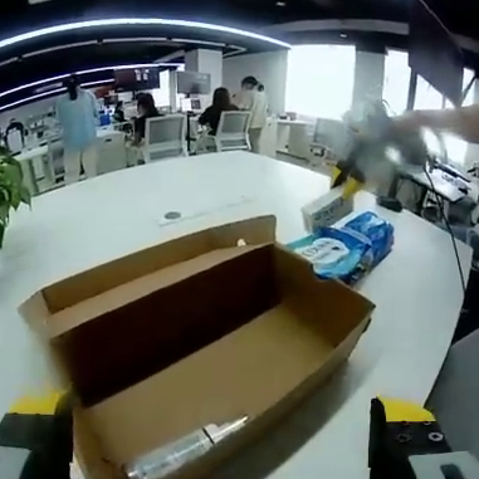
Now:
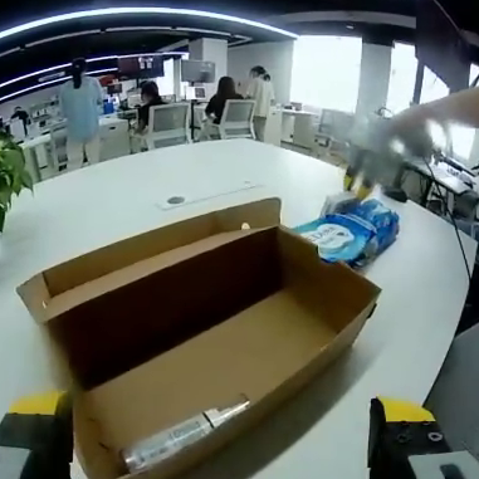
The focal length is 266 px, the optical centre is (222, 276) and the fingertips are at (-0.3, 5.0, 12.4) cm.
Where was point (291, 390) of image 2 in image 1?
[289, 404]
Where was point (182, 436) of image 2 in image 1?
[183, 451]
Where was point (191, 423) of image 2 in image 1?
[191, 438]
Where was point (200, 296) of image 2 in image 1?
[198, 313]
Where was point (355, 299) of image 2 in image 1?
[350, 315]
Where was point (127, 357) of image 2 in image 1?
[128, 374]
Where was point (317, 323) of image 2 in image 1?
[314, 337]
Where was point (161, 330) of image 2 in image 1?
[160, 346]
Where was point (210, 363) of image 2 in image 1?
[209, 379]
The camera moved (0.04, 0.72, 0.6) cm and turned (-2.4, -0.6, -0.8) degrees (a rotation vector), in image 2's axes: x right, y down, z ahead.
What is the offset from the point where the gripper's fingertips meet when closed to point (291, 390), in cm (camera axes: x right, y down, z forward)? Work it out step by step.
Same point in image 1: (289, 404)
Lens distortion: too large to triangulate
Depth ~ 20.3 cm
Right of the camera ~ 5.7 cm
Down from the camera ~ 9.5 cm
Offset = (right, down, depth) - fingertips = (5.7, 9.5, 20.3) - (-0.3, 5.0, 12.4) = (6.0, 4.5, 7.9) cm
Between the fingers? no
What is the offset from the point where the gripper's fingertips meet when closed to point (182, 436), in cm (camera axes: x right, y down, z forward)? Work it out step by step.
Same point in image 1: (183, 451)
Lens distortion: too large to triangulate
Depth ~ 18.4 cm
Right of the camera ~ -3.2 cm
Down from the camera ~ 12.9 cm
Offset = (right, down, depth) - fingertips = (-3.2, 12.9, 18.4) - (-0.3, 5.0, 12.4) = (-2.9, 7.9, 6.0) cm
Between the fingers? no
